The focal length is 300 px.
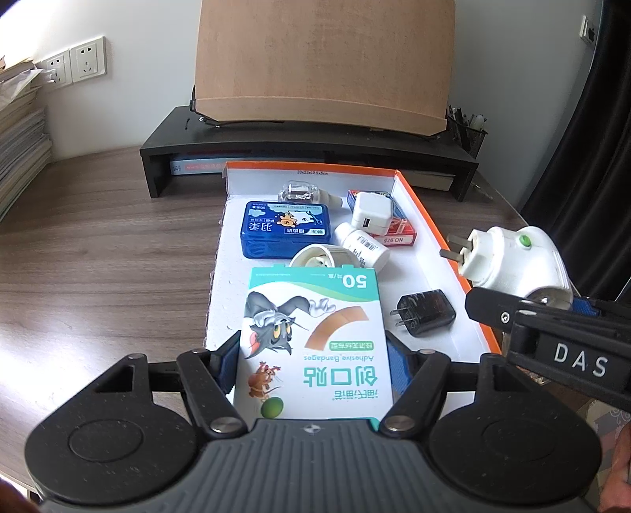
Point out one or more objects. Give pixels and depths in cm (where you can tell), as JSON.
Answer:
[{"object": "blue tin", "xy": [284, 231], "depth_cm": 28.2}, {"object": "bandage box", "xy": [314, 343], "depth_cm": 12.7}, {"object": "white bottle", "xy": [361, 249]}, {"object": "white charger", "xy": [371, 213], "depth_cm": 29.8}, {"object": "orange-rimmed white box", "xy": [424, 213], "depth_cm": 31.2}, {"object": "black adapter", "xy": [426, 312], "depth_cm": 24.7}]

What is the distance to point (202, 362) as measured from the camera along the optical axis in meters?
0.092

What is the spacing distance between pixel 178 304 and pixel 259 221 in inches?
4.45

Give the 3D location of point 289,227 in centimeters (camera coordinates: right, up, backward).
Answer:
(-2.4, 4.1, -28.7)

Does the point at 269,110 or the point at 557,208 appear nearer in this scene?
the point at 269,110

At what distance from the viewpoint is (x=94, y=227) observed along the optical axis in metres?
0.307

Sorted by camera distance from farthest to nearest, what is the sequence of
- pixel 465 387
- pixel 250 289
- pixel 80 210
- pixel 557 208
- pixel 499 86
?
pixel 557 208 → pixel 499 86 → pixel 80 210 → pixel 250 289 → pixel 465 387

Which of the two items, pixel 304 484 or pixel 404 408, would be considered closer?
pixel 304 484

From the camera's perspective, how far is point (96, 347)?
20.4 cm

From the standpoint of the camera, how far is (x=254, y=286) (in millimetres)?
146

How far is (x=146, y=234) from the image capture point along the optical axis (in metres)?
0.307

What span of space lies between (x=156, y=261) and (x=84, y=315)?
9.9cm

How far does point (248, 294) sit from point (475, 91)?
2.189ft

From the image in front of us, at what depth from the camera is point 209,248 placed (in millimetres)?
303

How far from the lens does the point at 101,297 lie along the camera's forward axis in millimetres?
239

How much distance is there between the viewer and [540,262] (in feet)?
0.399

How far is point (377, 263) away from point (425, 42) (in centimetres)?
36.7

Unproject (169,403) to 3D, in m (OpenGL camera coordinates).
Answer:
(-0.108, -0.100, -0.184)
